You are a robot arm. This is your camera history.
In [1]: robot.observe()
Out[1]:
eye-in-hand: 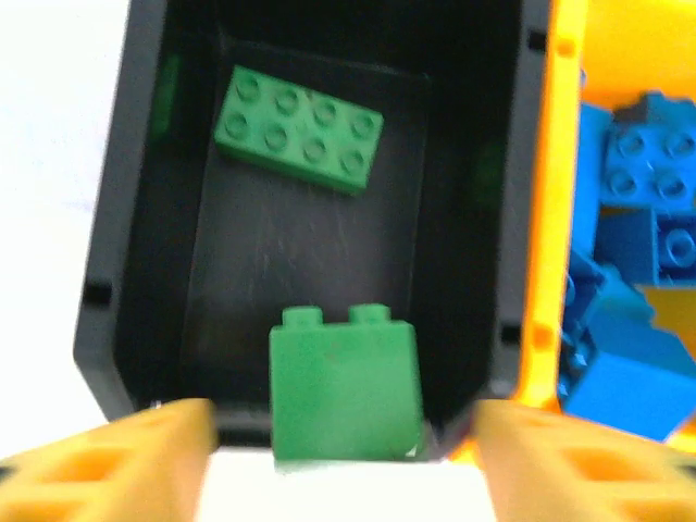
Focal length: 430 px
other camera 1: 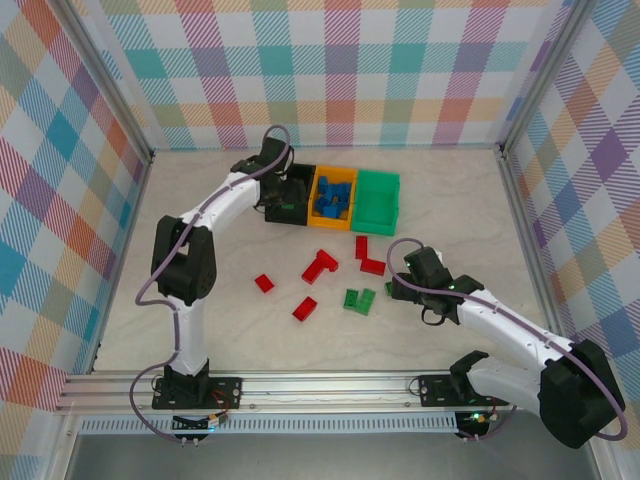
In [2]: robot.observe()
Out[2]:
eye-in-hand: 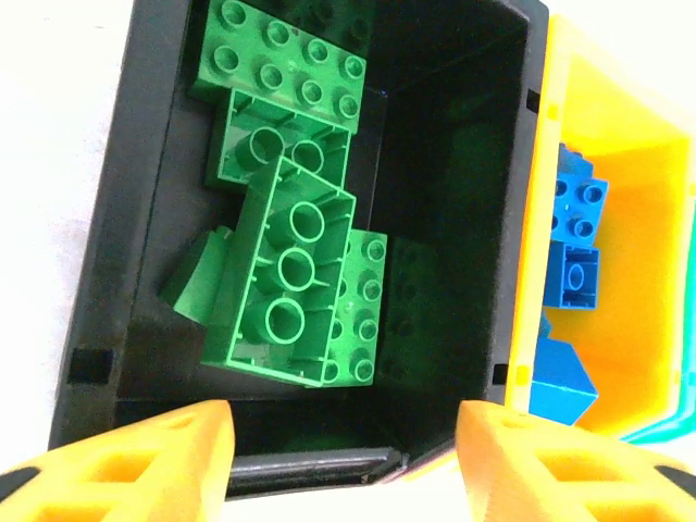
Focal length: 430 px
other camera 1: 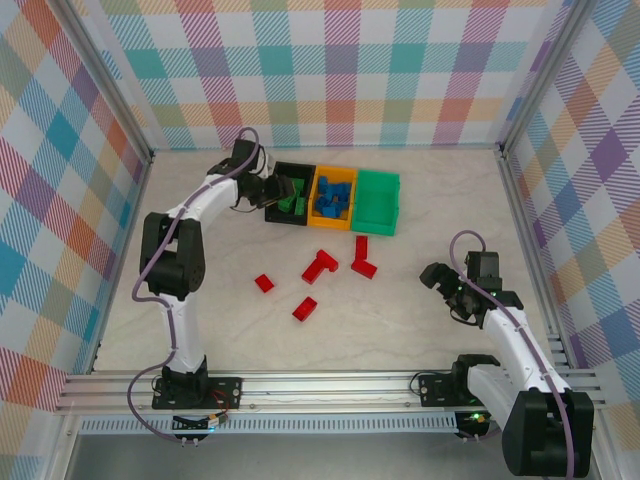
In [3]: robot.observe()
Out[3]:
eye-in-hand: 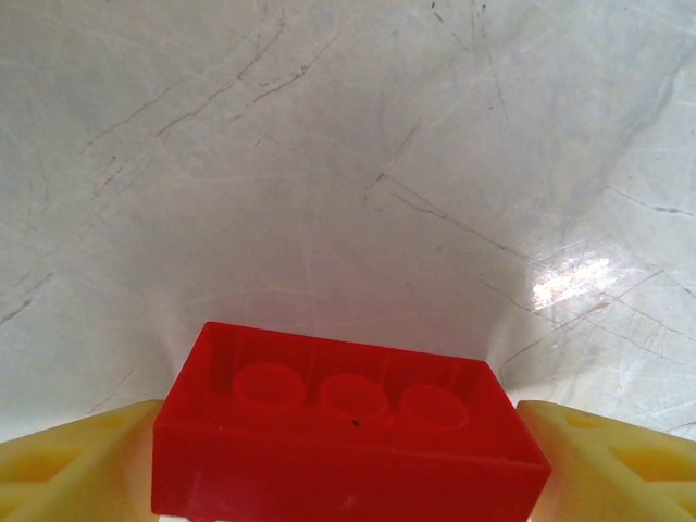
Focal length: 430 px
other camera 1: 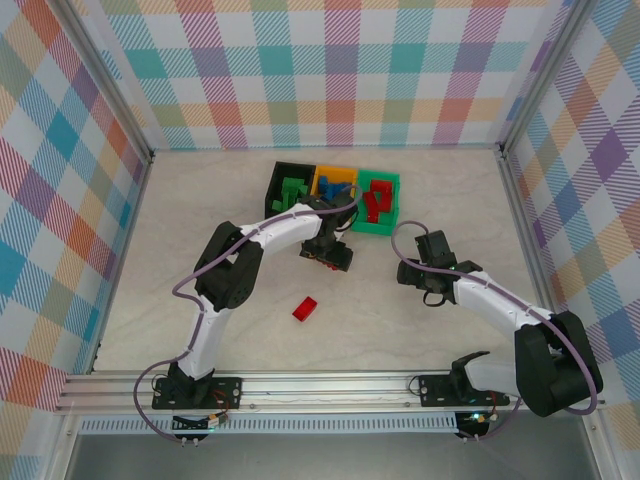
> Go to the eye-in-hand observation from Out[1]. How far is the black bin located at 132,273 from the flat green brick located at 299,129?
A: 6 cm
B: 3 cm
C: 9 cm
C: 9 cm
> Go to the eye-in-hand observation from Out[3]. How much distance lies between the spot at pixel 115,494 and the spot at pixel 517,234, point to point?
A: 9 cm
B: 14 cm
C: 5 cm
A: 9 cm
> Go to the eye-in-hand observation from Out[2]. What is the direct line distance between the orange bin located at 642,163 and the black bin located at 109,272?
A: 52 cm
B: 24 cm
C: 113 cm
B: 24 cm
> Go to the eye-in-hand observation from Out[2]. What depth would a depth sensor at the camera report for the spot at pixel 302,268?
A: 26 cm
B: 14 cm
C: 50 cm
B: 14 cm
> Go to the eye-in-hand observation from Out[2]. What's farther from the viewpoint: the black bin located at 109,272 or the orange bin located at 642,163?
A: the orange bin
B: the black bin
A: the orange bin
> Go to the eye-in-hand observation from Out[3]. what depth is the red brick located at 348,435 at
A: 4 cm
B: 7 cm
B: 7 cm
